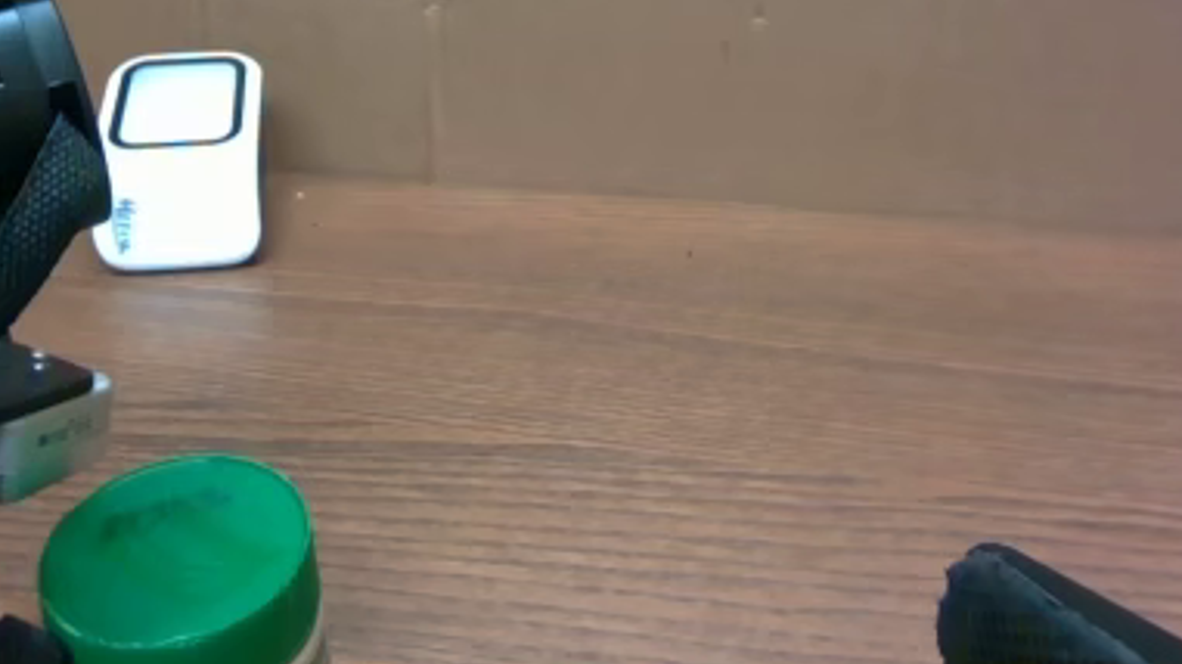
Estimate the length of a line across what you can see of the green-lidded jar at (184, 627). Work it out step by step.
Physical size ≈ 6.2 cm
Endpoints: (54, 642), (325, 611)
Apparent size = √((325 - 54)² + (642 - 611)²) = 273 px
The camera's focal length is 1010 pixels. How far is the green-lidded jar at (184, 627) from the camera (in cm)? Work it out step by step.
Distance from the camera = focal length × physical size / apparent size = 1010 × 6.2 / 273 = 22.9 cm
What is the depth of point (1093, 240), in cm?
56.3
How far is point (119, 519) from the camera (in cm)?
25.4
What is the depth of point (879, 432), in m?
0.413
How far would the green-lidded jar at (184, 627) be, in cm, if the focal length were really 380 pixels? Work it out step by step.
Distance from the camera = focal length × physical size / apparent size = 380 × 6.2 / 273 = 8.6 cm
